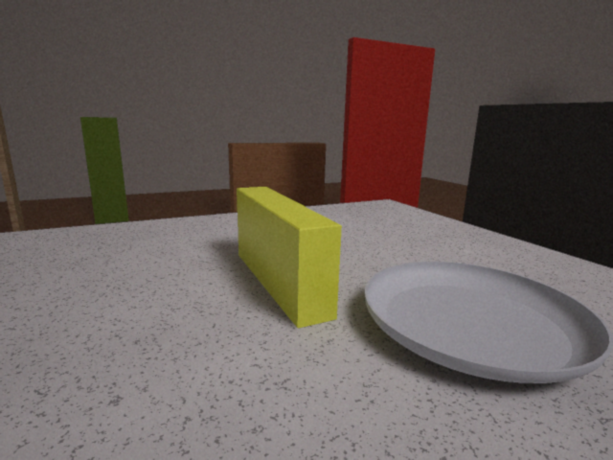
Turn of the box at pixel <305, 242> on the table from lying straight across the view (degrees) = 65
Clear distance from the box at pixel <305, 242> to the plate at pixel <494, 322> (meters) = 0.018
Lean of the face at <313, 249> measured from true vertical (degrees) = 0
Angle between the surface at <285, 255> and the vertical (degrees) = 0
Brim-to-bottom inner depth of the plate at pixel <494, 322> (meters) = 0.015
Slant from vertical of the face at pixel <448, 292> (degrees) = 90
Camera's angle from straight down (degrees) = 73
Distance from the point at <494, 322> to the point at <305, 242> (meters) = 0.138
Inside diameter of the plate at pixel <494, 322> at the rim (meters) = 0.139
